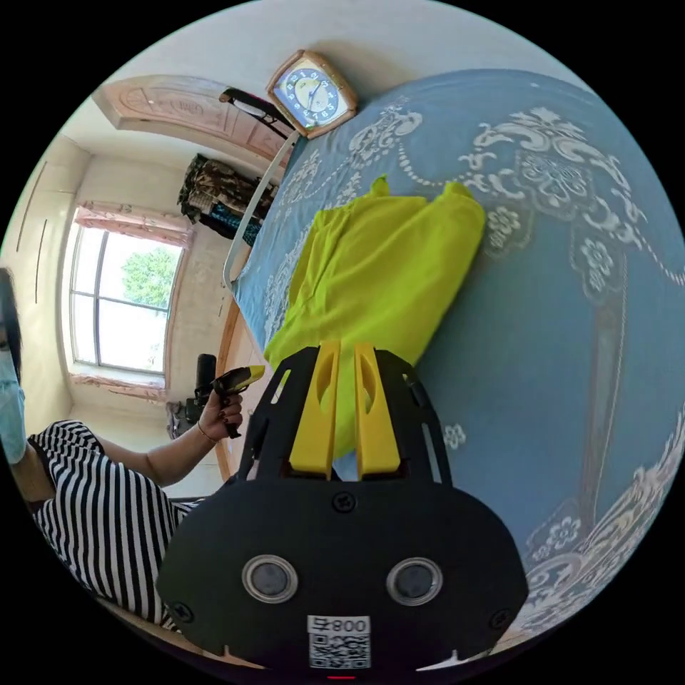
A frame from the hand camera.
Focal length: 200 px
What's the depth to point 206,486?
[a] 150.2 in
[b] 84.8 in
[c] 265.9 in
[b]
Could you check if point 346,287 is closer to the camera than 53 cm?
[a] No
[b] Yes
[b]
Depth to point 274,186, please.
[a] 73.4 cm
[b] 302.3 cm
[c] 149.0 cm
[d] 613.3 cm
[c]
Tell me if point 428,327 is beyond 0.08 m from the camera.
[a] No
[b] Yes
[b]
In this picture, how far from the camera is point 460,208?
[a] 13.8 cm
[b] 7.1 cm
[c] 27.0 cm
[a]
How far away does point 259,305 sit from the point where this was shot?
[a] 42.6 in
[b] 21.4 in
[b]
